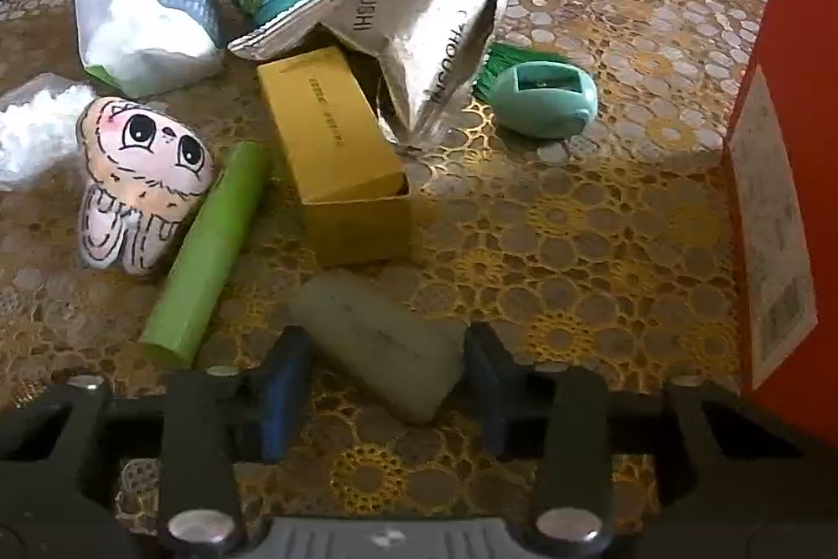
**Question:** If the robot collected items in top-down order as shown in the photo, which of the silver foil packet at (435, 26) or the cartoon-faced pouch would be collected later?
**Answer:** The cartoon-faced pouch

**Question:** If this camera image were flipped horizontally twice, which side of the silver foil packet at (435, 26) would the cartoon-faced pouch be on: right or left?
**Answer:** Left

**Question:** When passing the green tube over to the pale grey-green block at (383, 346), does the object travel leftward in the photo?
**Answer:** No

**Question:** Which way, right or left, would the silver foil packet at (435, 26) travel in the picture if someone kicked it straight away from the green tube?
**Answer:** Right

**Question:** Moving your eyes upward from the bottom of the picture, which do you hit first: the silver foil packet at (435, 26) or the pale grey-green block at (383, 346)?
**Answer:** The pale grey-green block

